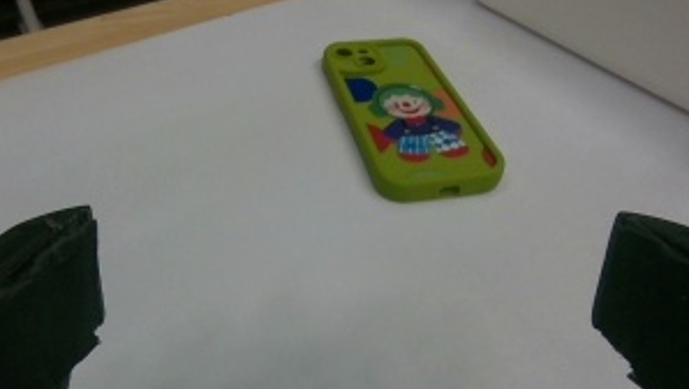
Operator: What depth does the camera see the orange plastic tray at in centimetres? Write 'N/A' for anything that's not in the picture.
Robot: N/A
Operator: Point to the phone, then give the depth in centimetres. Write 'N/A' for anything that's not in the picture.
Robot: (412, 114), 31.6 cm
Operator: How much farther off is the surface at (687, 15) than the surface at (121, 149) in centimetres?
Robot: 4.7 cm
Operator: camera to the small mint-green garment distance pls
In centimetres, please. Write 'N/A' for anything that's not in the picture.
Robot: N/A
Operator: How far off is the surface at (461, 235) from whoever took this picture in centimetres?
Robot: 26.6 cm
